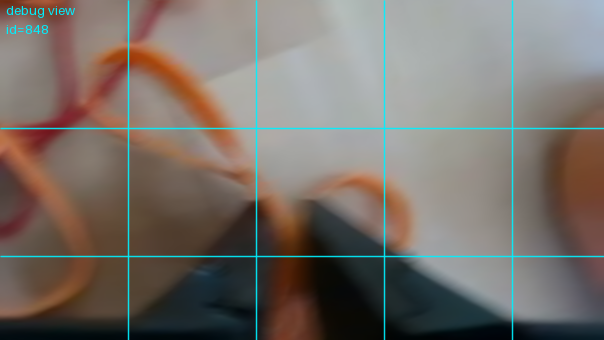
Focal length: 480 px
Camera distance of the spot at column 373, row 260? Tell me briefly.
Approximately 0.079 meters.
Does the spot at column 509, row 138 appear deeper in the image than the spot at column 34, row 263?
yes
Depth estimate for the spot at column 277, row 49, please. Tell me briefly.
I'd say 0.123 meters.
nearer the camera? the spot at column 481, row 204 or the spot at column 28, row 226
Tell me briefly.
The closer one is the spot at column 28, row 226.
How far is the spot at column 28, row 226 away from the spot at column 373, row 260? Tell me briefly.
Looks like 0.075 meters.
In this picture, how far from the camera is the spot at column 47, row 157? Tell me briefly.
I'd say 0.101 meters.
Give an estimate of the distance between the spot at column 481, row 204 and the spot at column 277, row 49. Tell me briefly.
Estimated: 0.073 meters.
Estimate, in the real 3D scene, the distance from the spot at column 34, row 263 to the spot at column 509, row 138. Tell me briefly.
I'd say 0.132 meters.
